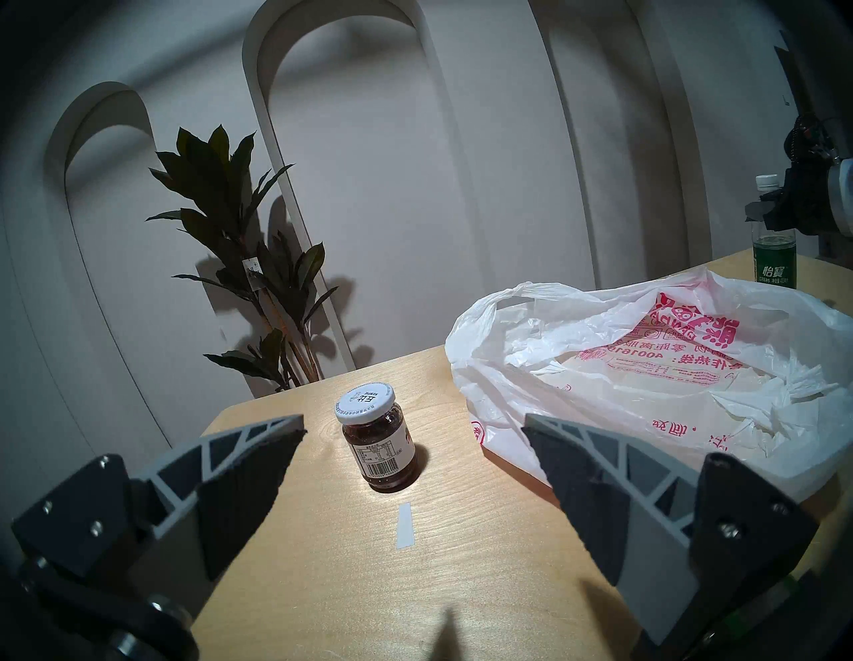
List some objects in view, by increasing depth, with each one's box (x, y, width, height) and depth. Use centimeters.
1. glass jar: [335, 382, 83, 109], 27.5 cm
2. green potted plant: [147, 125, 190, 265], 100.9 cm

